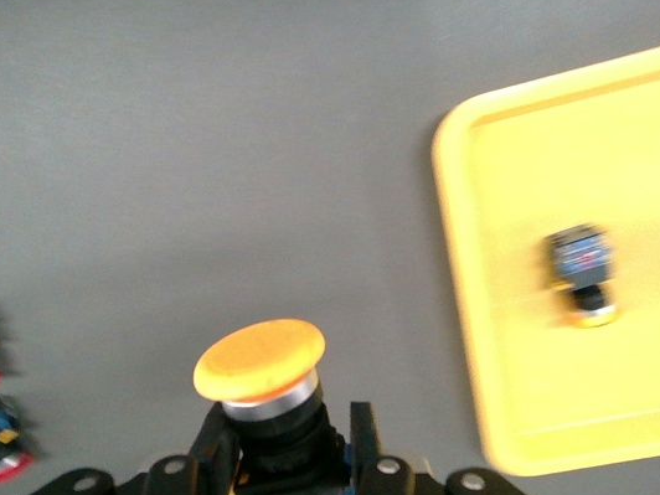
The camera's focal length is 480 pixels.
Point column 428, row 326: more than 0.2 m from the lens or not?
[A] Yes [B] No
[A] Yes

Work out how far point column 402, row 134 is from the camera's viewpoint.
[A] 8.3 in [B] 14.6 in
[B] 14.6 in

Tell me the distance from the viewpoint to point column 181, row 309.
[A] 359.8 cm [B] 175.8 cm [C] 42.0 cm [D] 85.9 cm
[C] 42.0 cm

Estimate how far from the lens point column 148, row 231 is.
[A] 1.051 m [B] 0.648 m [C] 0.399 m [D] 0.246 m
[C] 0.399 m

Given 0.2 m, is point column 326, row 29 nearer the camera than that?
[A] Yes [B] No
[B] No

